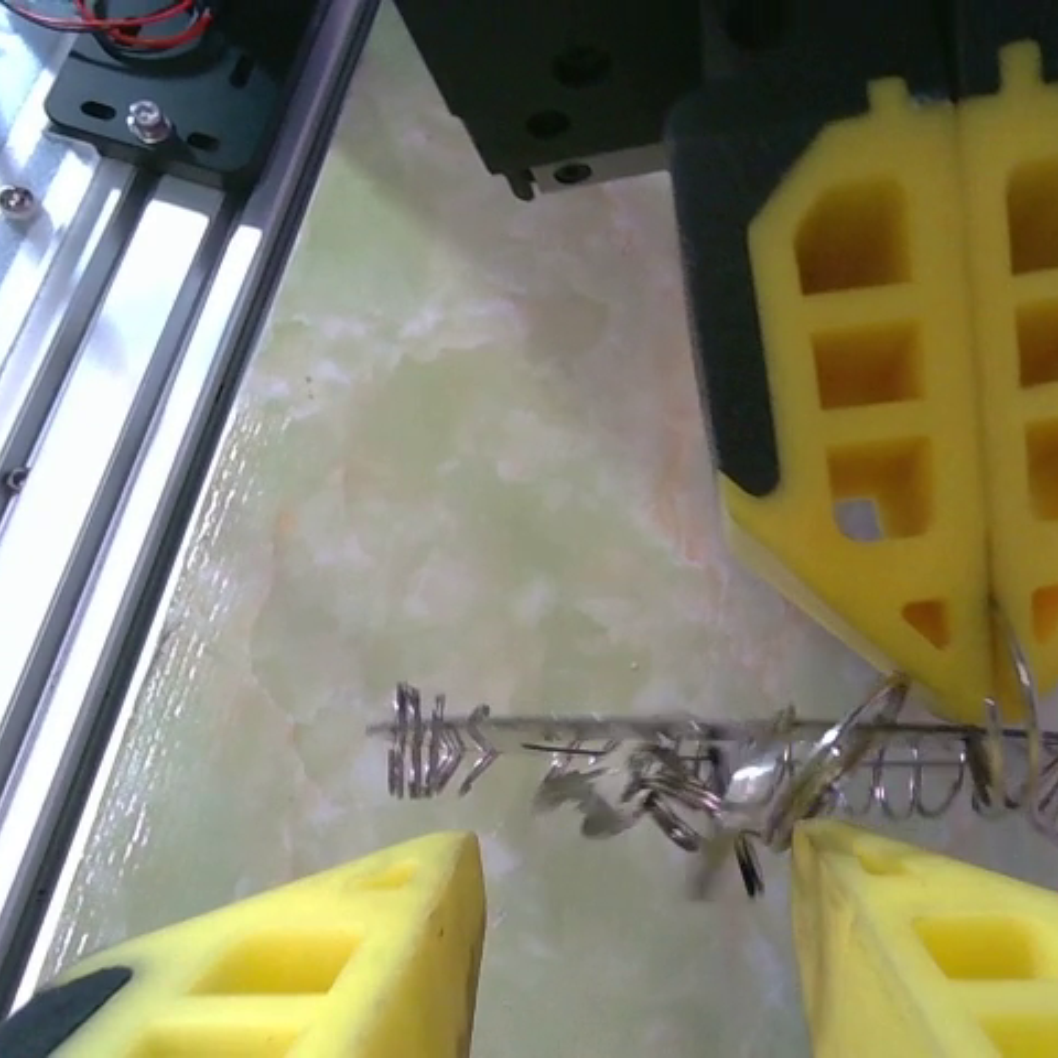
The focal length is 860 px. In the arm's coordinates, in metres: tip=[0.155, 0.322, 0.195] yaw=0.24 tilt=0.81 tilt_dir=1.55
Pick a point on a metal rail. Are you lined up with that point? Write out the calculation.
Metal rail: pixel (109, 243)
Spot straight below the gripper: (483, 851)
Gap right in the image ≈ -0.133 m
Gap up in the image ≈ 0.196 m
Image right, in the arm's axes = (cos(yaw), sin(yaw)) = (cos(0.24), sin(0.24)) = (0.971, 0.238)
Image up, in the arm's axes = (-sin(yaw), cos(yaw)) = (-0.238, 0.971)
Move = gap right · image right + gap up · image up = -0.133 · (0.971, 0.238) + 0.196 · (-0.238, 0.971) = (-0.176, 0.159) m
New position = tip + move = (0.155, 0.322) + (-0.176, 0.159) = (-0.021, 0.481) m
Distance to move = √((-0.176)² + 0.159²) = 0.237 m
Lined up (within 0.02 m)? 0.237 ≥ 0.02, so no
